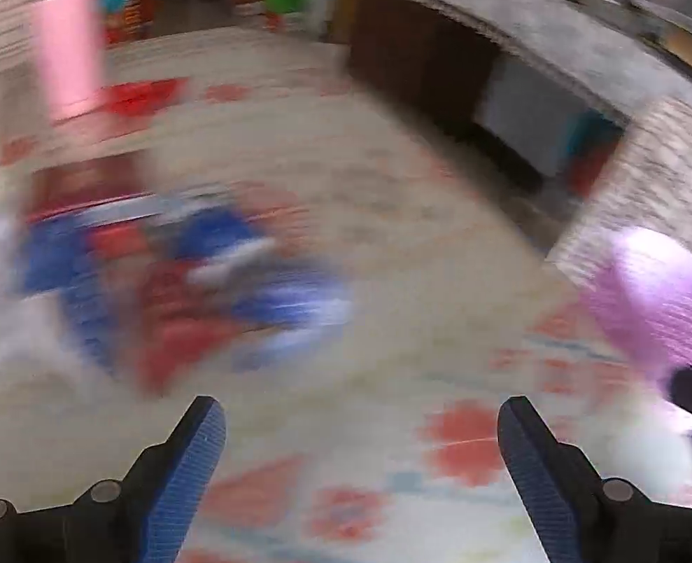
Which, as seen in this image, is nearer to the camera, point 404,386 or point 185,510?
point 185,510

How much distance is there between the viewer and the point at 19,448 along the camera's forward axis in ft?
0.584

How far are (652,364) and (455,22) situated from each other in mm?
1358

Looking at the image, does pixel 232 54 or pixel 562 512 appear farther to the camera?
pixel 232 54

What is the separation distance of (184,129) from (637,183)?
641 millimetres

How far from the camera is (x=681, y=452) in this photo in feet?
0.767

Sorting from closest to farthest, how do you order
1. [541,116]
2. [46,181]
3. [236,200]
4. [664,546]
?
[664,546] < [46,181] < [236,200] < [541,116]

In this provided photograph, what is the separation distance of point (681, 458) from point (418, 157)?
359 mm

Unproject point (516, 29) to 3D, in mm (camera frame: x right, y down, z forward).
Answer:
(449, -681, 946)

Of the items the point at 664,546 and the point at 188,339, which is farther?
the point at 188,339

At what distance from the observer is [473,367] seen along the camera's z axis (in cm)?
26.2

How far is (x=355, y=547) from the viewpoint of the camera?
0.183 metres

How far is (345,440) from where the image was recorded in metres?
0.221

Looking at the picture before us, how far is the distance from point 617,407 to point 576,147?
1.241m

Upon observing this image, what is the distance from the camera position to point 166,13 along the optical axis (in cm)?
268.5

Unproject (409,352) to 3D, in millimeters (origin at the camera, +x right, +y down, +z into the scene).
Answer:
(39, 44, 263)

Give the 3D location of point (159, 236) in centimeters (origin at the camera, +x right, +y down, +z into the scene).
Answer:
(-12.1, -2.9, 26.1)

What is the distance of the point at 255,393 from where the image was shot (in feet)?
0.755

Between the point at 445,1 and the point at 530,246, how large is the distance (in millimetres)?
1132

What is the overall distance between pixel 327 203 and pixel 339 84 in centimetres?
23.5

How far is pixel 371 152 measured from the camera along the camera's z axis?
0.399 metres

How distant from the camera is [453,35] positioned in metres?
1.375

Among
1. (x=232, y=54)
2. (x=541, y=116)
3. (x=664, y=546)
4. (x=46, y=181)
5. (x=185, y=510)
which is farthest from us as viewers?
(x=541, y=116)
